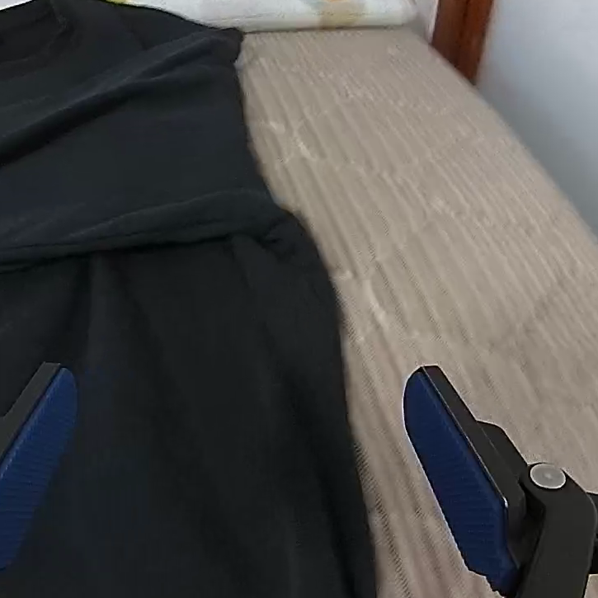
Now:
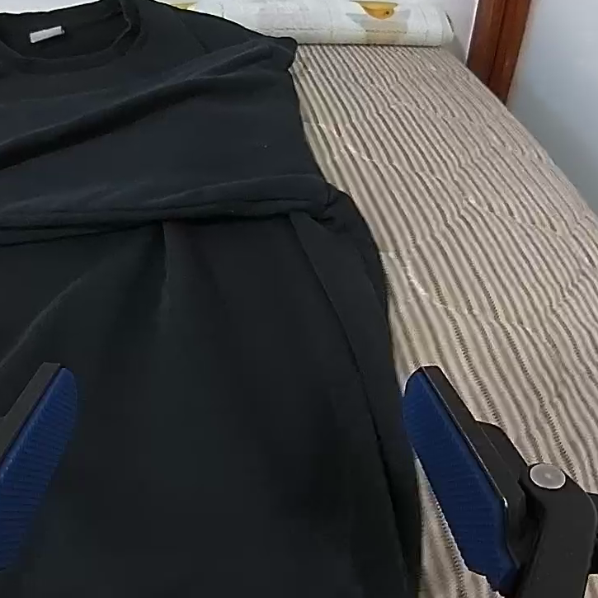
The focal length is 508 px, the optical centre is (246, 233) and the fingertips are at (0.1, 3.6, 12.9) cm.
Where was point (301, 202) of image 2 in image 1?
[242, 223]
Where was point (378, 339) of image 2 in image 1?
[330, 382]
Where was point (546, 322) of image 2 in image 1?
[523, 340]
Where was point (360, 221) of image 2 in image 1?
[308, 242]
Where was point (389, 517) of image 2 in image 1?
[342, 584]
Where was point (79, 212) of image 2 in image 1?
[0, 249]
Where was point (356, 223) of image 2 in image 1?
[304, 244]
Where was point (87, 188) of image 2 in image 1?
[12, 218]
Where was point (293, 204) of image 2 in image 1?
[233, 226]
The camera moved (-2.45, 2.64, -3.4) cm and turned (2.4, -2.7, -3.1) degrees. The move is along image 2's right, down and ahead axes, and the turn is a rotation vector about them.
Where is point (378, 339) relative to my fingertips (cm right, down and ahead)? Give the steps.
Match in image 1: (330, 382)
Lens distortion: small
With the camera's turn undone = (330, 382) rotated by (-2.4, 2.7, 3.1) degrees = (347, 412)
Disparity in y = 412 - 339 = 73 px
Pixels from centre = 412 - 233 = 179 px
Depth = (focal length * move down - pixels from centre * move ahead) / disparity = (508 * 2.64 - 179 * (-3.4)) / 73 = (1341.12 - (-608.6)) / 73 = 1949.72 / 73 = 26.7 cm
Right of the camera ≈ 7.2 cm
Down from the camera ≈ 5.8 cm
Offset = (right, down, depth) - fingertips = (7.2, 5.8, 26.7) - (0.1, 3.6, 12.9) = (7.1, 2.2, 13.8) cm
Is that point where the fingertips would close? no
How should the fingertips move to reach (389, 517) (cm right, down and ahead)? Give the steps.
Match in image 1: (342, 584)
Lens distortion: too large to triangulate
Estimated depth ≈ 19.6 cm
Right of the camera ≈ 6.5 cm
Down from the camera ≈ 12.8 cm
Offset = (right, down, depth) - fingertips = (6.5, 12.8, 19.6) - (0.1, 3.6, 12.9) = (6.4, 9.2, 6.7) cm
Is that point where the fingertips would close? no
